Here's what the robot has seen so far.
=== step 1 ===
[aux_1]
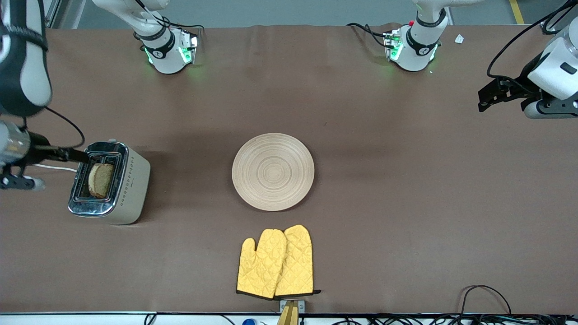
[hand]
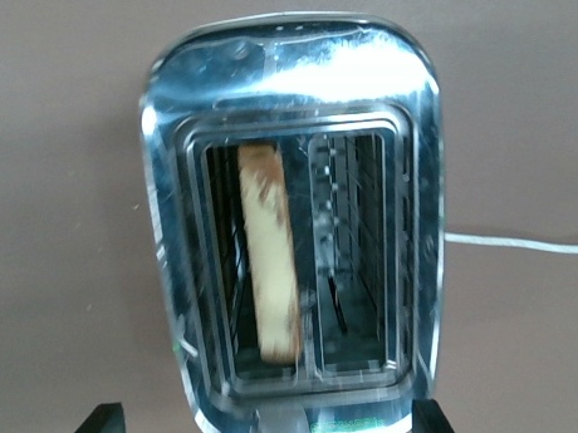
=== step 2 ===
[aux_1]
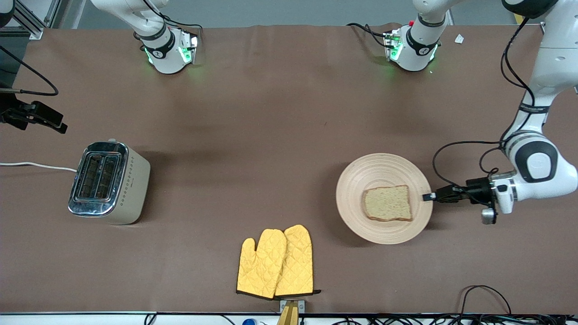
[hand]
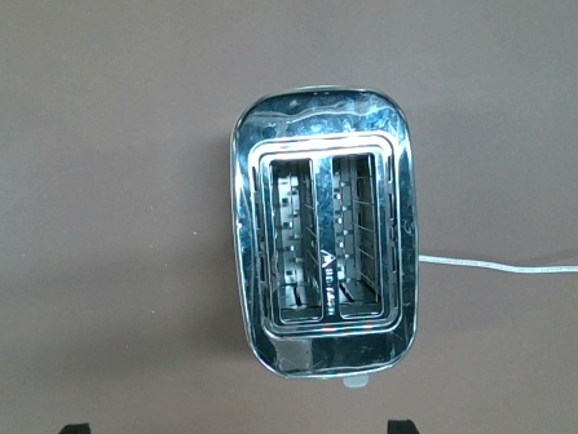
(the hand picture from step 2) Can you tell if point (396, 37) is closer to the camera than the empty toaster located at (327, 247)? No
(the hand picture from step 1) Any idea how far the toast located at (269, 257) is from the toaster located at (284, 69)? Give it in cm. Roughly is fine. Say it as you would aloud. Nine centimetres
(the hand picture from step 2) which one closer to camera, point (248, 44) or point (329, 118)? Point (329, 118)
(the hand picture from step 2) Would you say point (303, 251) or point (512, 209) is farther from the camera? Point (512, 209)
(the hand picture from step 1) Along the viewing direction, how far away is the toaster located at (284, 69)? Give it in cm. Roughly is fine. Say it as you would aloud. Twenty-three centimetres
